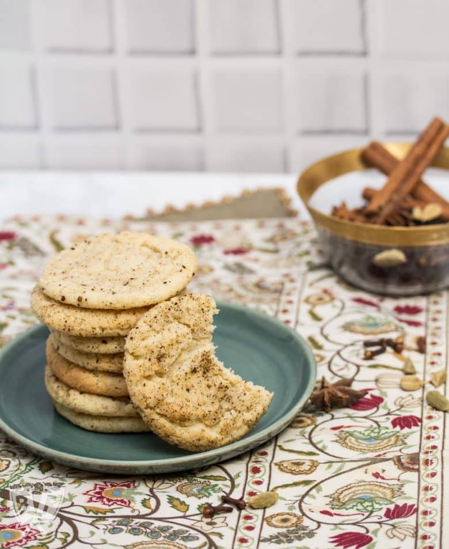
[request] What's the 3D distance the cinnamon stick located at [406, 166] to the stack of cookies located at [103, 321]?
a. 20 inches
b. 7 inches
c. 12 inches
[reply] c.
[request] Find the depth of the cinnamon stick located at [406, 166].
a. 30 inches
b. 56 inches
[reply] a.
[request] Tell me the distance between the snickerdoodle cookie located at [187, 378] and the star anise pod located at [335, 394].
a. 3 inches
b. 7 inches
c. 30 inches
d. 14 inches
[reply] a.
